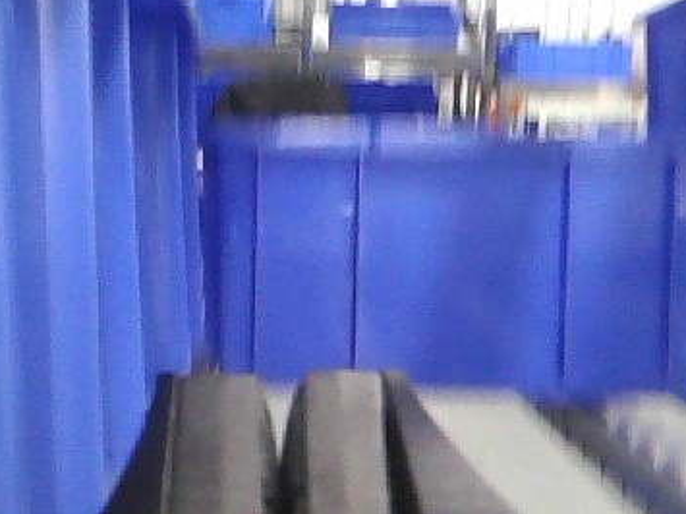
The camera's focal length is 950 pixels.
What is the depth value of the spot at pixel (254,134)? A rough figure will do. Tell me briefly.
The camera is 587 mm from the spot at pixel (254,134).
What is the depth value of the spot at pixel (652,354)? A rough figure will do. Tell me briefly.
The camera is 620 mm from the spot at pixel (652,354).
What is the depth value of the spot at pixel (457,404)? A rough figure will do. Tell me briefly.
The camera is 614 mm from the spot at pixel (457,404).
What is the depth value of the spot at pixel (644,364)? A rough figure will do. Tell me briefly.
The camera is 620 mm from the spot at pixel (644,364).
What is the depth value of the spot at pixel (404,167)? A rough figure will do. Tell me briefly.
The camera is 586 mm from the spot at pixel (404,167).
